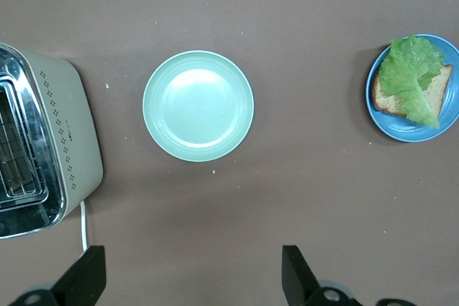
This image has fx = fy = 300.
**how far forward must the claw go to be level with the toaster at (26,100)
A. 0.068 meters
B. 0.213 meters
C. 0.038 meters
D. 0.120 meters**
B.

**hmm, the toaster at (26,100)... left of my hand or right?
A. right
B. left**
B.

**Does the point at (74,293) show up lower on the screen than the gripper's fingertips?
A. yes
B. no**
A.

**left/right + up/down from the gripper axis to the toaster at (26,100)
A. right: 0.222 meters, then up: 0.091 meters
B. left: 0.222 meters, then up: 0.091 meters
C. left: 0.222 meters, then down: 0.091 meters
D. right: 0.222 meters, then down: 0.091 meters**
B.

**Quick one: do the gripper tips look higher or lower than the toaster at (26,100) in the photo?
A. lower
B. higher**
A.

